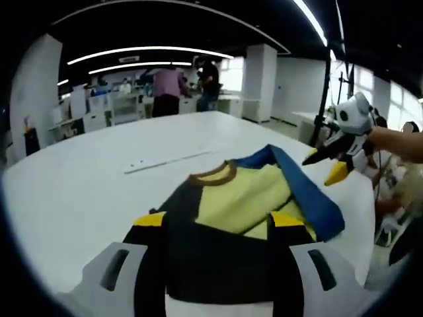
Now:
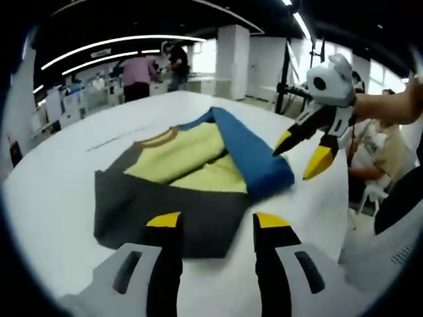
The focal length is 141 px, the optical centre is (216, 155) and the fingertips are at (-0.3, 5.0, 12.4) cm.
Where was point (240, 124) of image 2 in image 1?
[300, 168]
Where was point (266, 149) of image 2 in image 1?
[325, 198]
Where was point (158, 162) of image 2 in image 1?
[229, 209]
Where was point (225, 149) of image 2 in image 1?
[292, 196]
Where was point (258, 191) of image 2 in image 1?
[323, 238]
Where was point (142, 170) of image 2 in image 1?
[214, 218]
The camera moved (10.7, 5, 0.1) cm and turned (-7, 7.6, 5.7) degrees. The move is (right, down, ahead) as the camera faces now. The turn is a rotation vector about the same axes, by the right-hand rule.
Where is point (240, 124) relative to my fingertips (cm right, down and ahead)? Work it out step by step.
Match in image 1: (300, 168)
Lens distortion: too large to triangulate
Estimated depth ≈ 33.2 cm
Right of the camera ≈ 5.6 cm
Down from the camera ≈ -7.5 cm
From the fingertips = (right, down, depth) − fingertips = (5.6, -7.5, 33.2) − (-0.3, 5.0, 12.4) = (5.9, -12.5, 20.8) cm
Between the fingers? no
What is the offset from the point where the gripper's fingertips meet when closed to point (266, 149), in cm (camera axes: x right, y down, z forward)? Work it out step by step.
Match in image 1: (325, 198)
Lens distortion: too large to triangulate
Estimated depth ≈ 25.5 cm
Right of the camera ≈ 9.4 cm
Down from the camera ≈ -1.1 cm
From the fingertips = (right, down, depth) − fingertips = (9.4, -1.1, 25.5) − (-0.3, 5.0, 12.4) = (9.7, -6.1, 13.1) cm
Between the fingers? no
